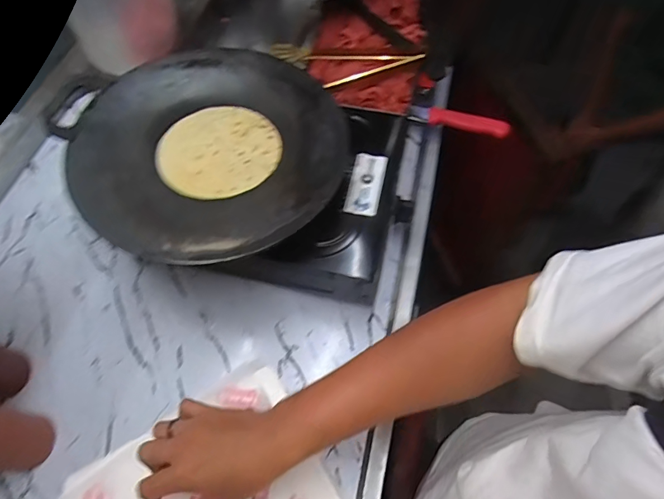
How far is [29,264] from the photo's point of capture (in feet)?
1.888

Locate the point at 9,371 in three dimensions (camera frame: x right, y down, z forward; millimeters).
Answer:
(-371, 141, 485)

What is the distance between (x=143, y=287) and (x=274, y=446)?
306 mm

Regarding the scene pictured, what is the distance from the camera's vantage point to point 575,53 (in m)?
1.192

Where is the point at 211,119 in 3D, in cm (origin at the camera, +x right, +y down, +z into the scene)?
(-15.0, -16.2, 52.6)

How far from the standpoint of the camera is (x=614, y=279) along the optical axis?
287mm

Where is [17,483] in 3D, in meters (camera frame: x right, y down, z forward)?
(-0.345, 0.255, 0.461)

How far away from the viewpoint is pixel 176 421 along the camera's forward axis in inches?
16.28

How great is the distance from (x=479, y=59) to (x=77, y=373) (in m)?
1.375

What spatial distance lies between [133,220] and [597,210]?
1667 mm

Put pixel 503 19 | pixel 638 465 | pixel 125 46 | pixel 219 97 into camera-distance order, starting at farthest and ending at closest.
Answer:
pixel 503 19, pixel 125 46, pixel 219 97, pixel 638 465

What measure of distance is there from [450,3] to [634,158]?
85.2cm

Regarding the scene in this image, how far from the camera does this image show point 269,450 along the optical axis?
37.2 centimetres

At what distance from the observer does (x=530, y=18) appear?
3.653 ft

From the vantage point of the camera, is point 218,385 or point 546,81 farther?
point 546,81

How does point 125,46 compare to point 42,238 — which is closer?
point 42,238

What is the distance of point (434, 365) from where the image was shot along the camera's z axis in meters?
0.366

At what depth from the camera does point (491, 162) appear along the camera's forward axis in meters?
1.500

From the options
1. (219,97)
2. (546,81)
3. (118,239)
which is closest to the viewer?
(118,239)

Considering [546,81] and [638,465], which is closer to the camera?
[638,465]

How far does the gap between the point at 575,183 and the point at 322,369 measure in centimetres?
141.5

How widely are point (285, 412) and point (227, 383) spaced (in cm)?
13.8

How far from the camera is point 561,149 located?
149.2 cm
